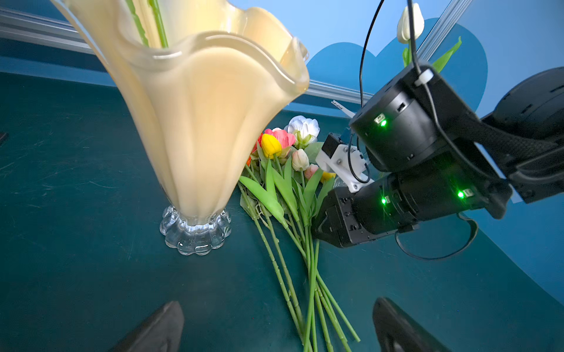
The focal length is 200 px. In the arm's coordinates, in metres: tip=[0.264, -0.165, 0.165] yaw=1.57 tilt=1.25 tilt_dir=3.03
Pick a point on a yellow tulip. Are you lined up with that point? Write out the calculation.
Yellow tulip: pixel (271, 145)
Where the gripper would land if lowered straight down: (229, 345)
Offset right in the image ≈ 0.019 m
Offset up in the image ≈ 0.247 m
Image right, in the arm's axes = (cos(yaw), sin(yaw)) = (cos(1.57), sin(1.57)) = (0.001, 1.000)
Image up, in the arm's axes = (-sin(yaw), cos(yaw)) = (-1.000, 0.001)
Move = offset right · image right + offset up · image up = 0.019 · (0.001, 1.000) + 0.247 · (-1.000, 0.001) = (-0.247, 0.019) m
Target = tip + move = (0.264, -0.165) + (-0.247, 0.019) = (0.017, -0.146) m
Distance to move = √((-0.247)² + 0.019²) = 0.248 m
Lined up (within 0.02 m)? 0.248 ≥ 0.02, so no
